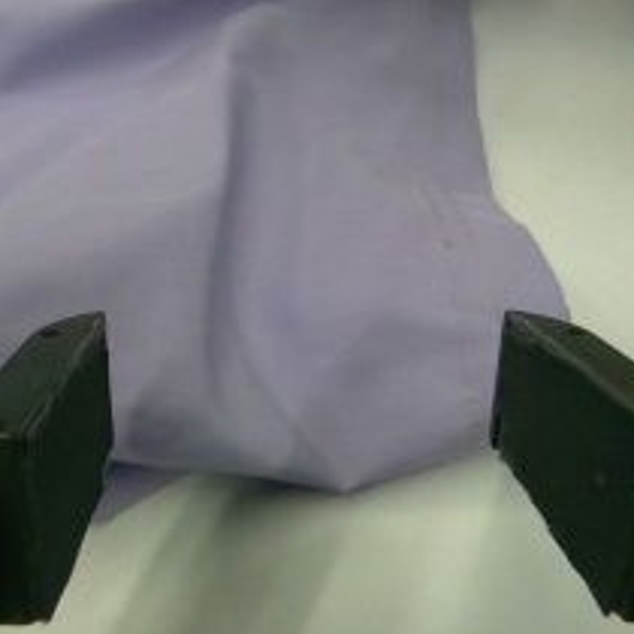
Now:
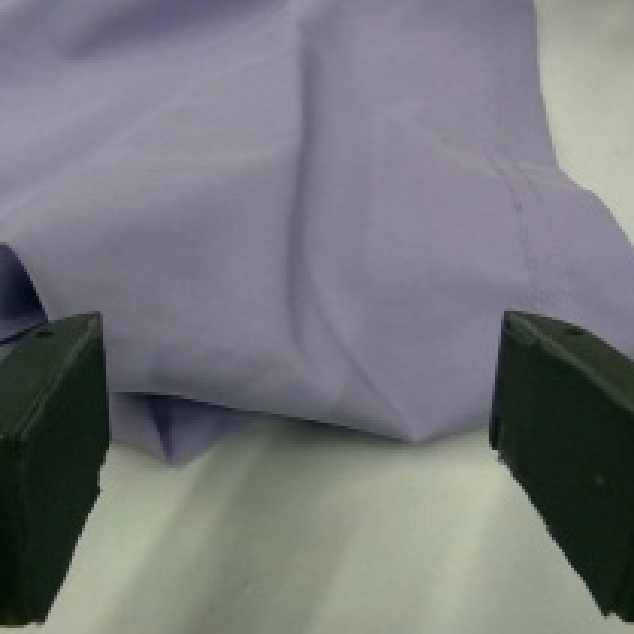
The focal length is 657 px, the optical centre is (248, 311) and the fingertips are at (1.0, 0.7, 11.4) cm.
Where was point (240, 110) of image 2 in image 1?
[165, 146]
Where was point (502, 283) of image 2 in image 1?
[430, 324]
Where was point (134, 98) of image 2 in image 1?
[62, 132]
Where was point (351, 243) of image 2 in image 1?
[280, 283]
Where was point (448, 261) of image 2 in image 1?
[377, 301]
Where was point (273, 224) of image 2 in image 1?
[193, 270]
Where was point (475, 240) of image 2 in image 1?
[404, 278]
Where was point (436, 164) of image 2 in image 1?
[368, 198]
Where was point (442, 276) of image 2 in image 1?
[370, 317]
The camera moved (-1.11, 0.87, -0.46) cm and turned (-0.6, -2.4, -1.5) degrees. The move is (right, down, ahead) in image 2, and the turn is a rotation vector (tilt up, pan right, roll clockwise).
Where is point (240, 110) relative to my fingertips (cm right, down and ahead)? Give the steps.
In image 1: (165, 146)
Lens distortion: small
Without the rotation = (165, 146) rotated by (0.6, 2.4, 1.5) degrees = (197, 138)
Disparity in x = 197 - 240 = -43 px
Pixels from centre = 197 - 248 = -51 px
Depth = (focal length * move right - pixels from centre * move ahead) / disparity = (657 * (-1.11) - (-51) * (-0.46)) / (-43) = (-729.27 - 23.46) / (-43) = -752.73 / (-43) = 17.5 cm
Right of the camera = (x - centre x) * depth / focal length = (240 - 248) * 17.5 / 657 = -0.2 cm
Down from the camera = (y - centre y) * depth / focal length = (110 - 311) * 17.5 / 657 = -5.4 cm
From the fingertips = (right, down, depth) - fingertips = (-0.2, -5.4, 17.5) - (1.0, 0.7, 11.4) = (-1.2, -6.1, 6.1) cm
If I closed now, would that point be between the fingertips? no
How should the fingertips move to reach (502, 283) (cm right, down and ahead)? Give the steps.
In image 1: (430, 324)
Lens distortion: small
Without the rotation = (430, 324) rotated by (0.6, 2.4, 1.5) degrees = (460, 322)
Disparity in x = 460 - 502 = -42 px
Pixels from centre = 460 - 248 = 212 px
Depth = (focal length * move right - pixels from centre * move ahead) / disparity = (657 * (-1.11) - 212 * (-0.46)) / (-42) = (-729.27 - (-97.52)) / (-42) = -631.75 / (-42) = 15.0 cm
Right of the camera = (x - centre x) * depth / focal length = (502 - 248) * 15.0 / 657 = 5.8 cm
Down from the camera = (y - centre y) * depth / focal length = (283 - 311) * 15.0 / 657 = -0.6 cm
From the fingertips = (right, down, depth) - fingertips = (5.8, -0.6, 15.0) - (1.0, 0.7, 11.4) = (4.8, -1.3, 3.6) cm
If I closed now, would that point be between the fingertips? no
